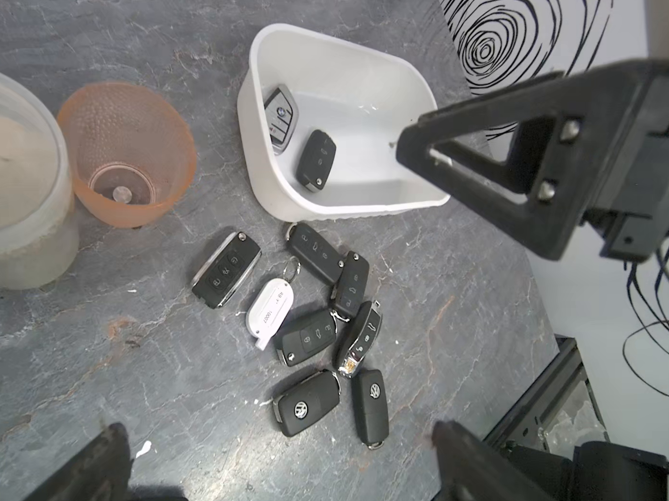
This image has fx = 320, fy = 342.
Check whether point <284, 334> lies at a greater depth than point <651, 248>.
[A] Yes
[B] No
[A] Yes
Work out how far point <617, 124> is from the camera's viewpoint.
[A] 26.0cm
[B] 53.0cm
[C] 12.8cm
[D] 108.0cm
[C] 12.8cm
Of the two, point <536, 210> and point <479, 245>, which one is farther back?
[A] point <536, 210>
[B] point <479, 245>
[B] point <479, 245>
